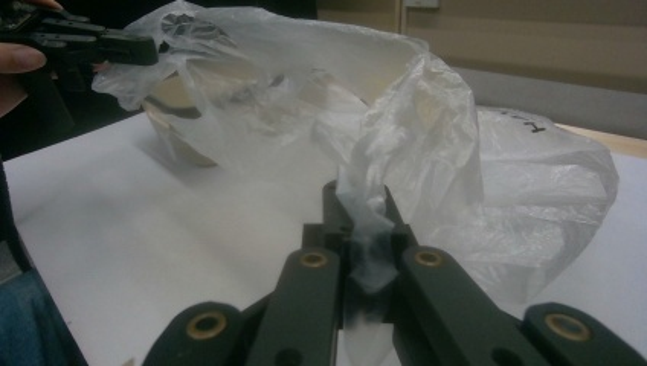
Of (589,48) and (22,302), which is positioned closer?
(22,302)

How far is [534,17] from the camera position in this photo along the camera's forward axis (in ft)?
4.389

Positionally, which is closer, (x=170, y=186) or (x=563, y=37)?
(x=170, y=186)

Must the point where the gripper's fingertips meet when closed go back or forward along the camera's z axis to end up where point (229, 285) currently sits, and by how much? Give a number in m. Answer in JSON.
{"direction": "forward", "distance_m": 0.168}

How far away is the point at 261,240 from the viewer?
32.0cm

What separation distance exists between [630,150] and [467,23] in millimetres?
1323

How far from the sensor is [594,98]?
1743mm

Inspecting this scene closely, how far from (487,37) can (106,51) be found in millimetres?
1622

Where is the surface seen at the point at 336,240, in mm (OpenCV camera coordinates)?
(3, 14, 83)

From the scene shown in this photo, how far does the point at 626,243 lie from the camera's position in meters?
0.286

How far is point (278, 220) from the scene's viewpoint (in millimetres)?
340

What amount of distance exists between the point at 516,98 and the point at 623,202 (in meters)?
1.935

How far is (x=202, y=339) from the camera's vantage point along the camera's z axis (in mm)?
51

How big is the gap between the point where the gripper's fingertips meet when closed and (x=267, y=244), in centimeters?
21.7

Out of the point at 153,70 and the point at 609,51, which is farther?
the point at 609,51

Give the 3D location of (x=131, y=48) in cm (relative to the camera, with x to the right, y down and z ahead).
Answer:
(-16.4, -11.6, 28.2)

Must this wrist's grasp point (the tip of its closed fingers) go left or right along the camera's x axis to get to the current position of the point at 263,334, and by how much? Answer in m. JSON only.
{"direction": "left", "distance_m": 0.018}

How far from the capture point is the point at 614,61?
1.244 metres

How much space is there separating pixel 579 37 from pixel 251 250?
5.129ft

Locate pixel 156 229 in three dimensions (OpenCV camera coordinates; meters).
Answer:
(-0.175, 0.049, 0.347)

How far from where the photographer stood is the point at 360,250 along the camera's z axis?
0.271 ft

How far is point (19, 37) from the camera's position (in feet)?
0.832

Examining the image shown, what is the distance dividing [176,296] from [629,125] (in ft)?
7.463

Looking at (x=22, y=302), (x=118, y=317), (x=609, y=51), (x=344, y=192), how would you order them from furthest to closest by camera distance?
1. (x=609, y=51)
2. (x=22, y=302)
3. (x=118, y=317)
4. (x=344, y=192)

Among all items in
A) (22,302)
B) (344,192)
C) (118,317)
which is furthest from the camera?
(22,302)

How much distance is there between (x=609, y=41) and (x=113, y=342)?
5.542 ft

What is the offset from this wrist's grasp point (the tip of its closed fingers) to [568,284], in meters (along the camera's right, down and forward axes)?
(0.183, 0.073, 0.145)
